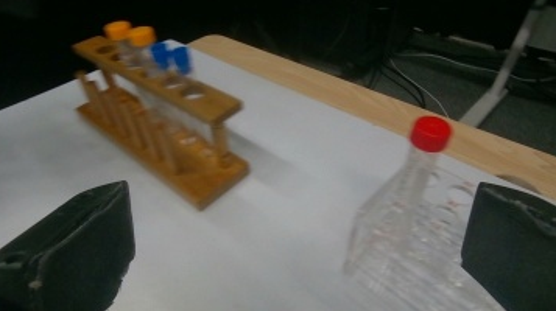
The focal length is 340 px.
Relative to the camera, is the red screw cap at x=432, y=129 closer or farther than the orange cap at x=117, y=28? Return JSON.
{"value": "closer"}
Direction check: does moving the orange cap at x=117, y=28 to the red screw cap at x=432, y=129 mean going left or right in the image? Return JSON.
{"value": "right"}
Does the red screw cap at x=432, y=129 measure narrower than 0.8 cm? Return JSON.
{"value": false}
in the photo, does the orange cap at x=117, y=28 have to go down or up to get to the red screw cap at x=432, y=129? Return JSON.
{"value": "down"}
